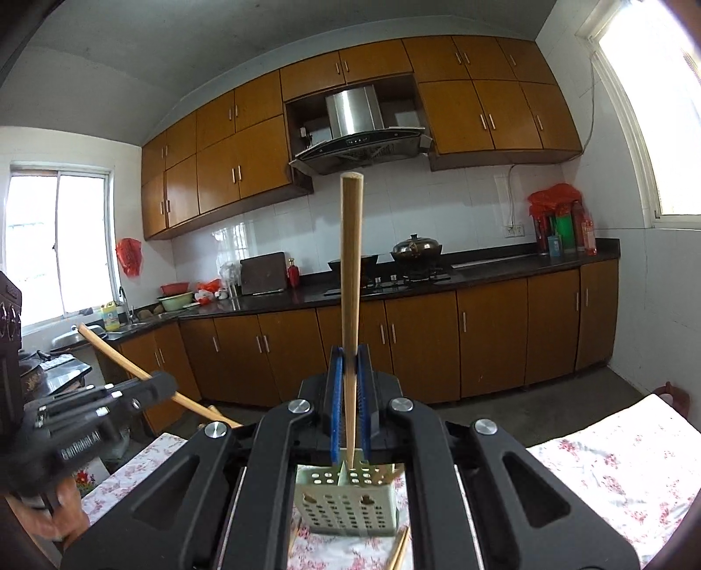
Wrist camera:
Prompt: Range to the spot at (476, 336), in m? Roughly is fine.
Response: About 1.31 m from the camera.

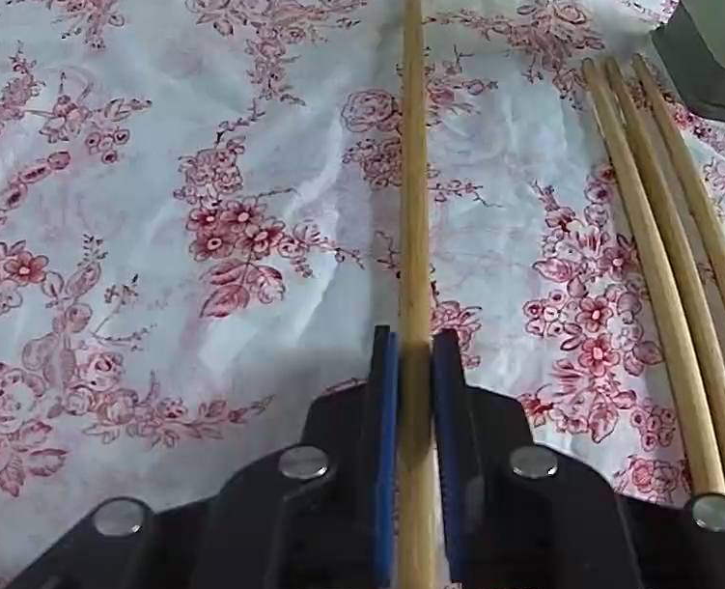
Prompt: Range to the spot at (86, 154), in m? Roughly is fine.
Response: About 0.15 m from the camera.

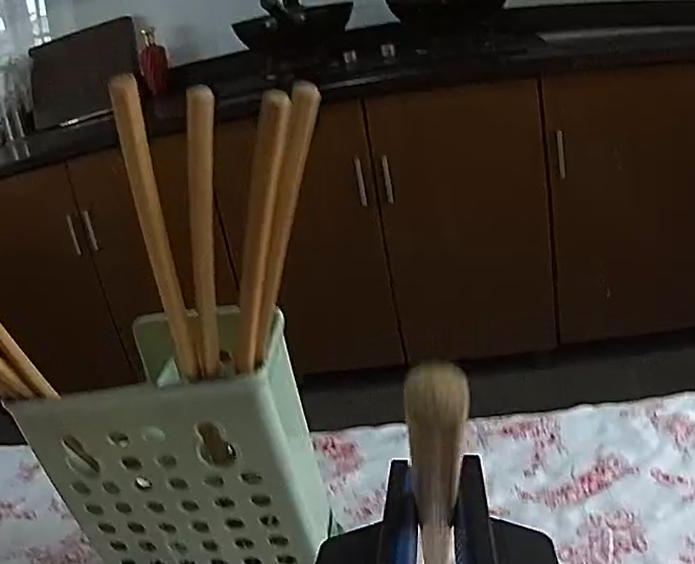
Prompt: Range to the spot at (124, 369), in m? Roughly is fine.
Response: About 1.71 m from the camera.

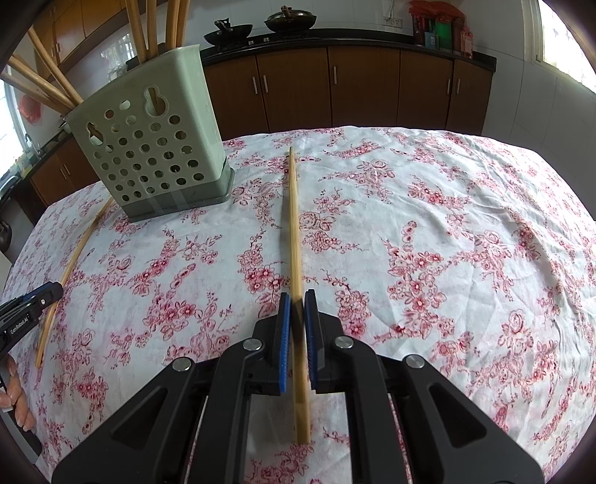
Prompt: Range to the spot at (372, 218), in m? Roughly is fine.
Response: About 0.17 m from the camera.

